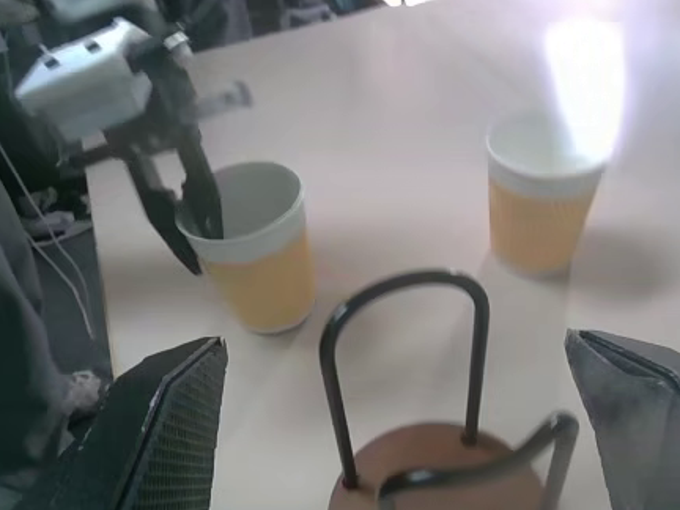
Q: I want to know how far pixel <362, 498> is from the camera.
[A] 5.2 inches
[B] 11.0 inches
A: B
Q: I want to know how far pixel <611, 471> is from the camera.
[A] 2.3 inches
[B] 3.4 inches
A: B
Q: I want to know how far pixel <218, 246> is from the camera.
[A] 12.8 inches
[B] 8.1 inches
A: A
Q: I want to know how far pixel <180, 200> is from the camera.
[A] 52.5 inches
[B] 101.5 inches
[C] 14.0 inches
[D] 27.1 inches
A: C
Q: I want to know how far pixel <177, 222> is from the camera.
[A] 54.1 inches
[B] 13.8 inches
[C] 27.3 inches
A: B
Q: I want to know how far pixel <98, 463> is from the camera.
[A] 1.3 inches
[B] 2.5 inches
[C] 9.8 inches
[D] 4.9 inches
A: B
